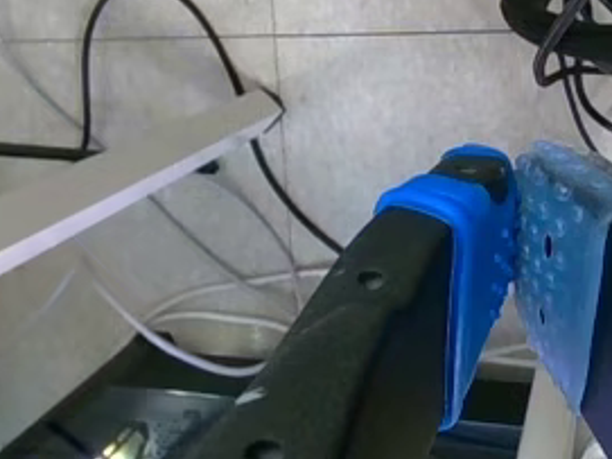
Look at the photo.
From the lens, point column 574, row 132 is about 74.8 cm away.
In camera coordinates, point column 245, row 288 has a depth of 89.6 cm.
The range from the camera to point column 111, row 75 is 87.8 cm.
The scene depth at point column 267, row 109 is 79.7 cm.
Point column 213, row 405 is at a depth of 80.6 cm.
